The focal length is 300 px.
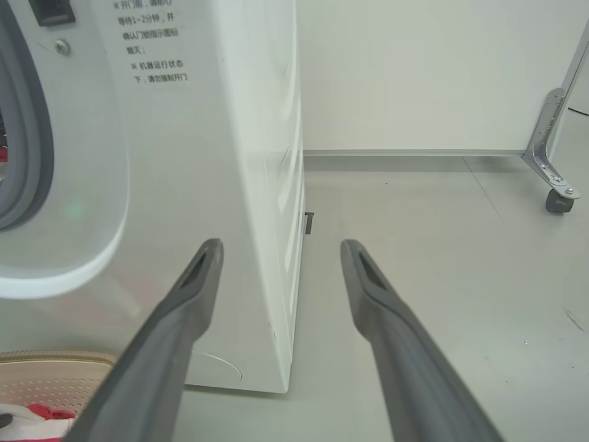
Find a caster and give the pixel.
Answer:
(554, 200)

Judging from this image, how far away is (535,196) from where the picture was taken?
773 millimetres

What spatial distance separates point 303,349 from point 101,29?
456 millimetres

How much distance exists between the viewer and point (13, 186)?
21.8 cm

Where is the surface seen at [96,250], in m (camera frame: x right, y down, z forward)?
(-0.179, 0.026, 0.258)

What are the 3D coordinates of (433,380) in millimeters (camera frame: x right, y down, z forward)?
(29, 33, 63)

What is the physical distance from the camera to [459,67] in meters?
0.683

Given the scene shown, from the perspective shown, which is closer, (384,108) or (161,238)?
(161,238)

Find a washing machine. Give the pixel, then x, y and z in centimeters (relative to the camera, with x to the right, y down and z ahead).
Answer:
(196, 153), at (-5.9, -4.1, 18.1)

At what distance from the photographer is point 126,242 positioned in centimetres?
23.1

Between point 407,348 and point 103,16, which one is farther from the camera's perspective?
point 103,16

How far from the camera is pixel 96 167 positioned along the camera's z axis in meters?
0.209

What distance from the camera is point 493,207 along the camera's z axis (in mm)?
747

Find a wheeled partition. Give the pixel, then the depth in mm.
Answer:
(430, 74), 696 mm

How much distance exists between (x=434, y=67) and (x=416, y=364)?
76.3cm

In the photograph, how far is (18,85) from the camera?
0.173 meters

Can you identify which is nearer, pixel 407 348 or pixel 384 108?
pixel 407 348

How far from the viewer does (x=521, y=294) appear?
545mm

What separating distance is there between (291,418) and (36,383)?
13.38 inches

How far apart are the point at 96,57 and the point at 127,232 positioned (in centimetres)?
11.7
